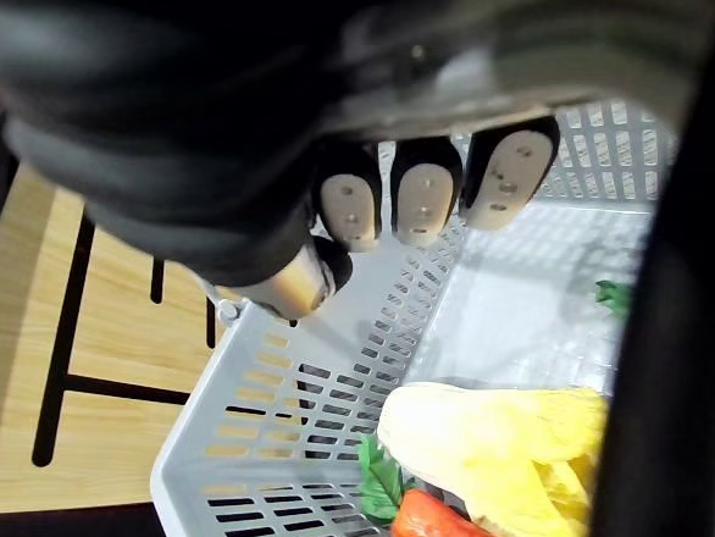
Find the depth of the point at (474,136).
A) 1.8 inches
B) 0.9 inches
C) 6.5 inches
D) 3.4 inches
D) 3.4 inches
What's the camera's distance to the point at (588,485)?
A) 4.0 inches
B) 6.7 inches
B) 6.7 inches
Guess how far the point at (93,4) is from the lens.
A) 0.8 inches
B) 0.4 inches
C) 1.5 inches
D) 0.2 inches
C) 1.5 inches
Need the closer of the point at (452,234) and the point at (354,409) to the camera.
A) the point at (452,234)
B) the point at (354,409)
B) the point at (354,409)
Estimate, in the real 3D scene, the distance from the point at (607,186) to the point at (588,485).
A) 14.3 inches
B) 5.5 inches
C) 3.4 inches
D) 8.8 inches
D) 8.8 inches
Tell me if the point at (607,186) is beyond 20 inches from the camera.
A) No
B) Yes
A) No
What's the 3D distance the point at (474,136) to the point at (377,350)?
A) 29.4 inches
B) 16.9 inches
C) 9.7 inches
D) 5.6 inches
C) 9.7 inches
